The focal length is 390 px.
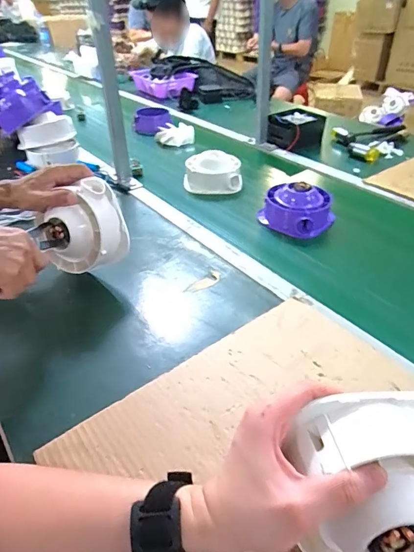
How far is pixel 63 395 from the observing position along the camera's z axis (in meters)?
0.45

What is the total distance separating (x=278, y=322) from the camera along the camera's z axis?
0.54m

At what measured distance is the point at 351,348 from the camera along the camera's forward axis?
0.51 metres

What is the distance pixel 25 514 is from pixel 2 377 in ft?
0.74

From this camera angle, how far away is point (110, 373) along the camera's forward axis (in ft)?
1.59

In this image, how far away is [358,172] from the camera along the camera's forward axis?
1.00 meters

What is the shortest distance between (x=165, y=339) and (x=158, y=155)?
80.4cm

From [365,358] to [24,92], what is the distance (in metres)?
0.95

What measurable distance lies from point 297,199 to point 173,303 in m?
0.35

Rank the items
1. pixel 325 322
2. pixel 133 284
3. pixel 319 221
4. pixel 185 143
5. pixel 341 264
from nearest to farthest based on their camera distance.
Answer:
pixel 325 322, pixel 133 284, pixel 341 264, pixel 319 221, pixel 185 143

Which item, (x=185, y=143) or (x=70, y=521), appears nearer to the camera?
(x=70, y=521)

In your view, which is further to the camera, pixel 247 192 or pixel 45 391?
pixel 247 192

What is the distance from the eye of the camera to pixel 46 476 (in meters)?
0.32

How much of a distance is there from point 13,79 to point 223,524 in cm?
115.9

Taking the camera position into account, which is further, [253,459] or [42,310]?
[42,310]

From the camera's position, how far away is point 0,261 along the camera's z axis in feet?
1.42

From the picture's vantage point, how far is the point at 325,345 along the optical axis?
0.51 meters

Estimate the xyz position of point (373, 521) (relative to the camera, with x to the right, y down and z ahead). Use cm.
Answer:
(10.6, 15.7, 24.8)

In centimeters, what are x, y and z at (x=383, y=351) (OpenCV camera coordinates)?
(22.9, 9.7, 50.3)

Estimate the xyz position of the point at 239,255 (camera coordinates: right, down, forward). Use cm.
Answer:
(5.8, -3.6, 69.4)

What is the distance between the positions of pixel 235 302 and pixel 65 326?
0.25m

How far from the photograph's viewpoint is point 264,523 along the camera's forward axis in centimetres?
24.7

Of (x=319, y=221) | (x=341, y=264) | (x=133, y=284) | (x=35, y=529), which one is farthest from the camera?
(x=319, y=221)
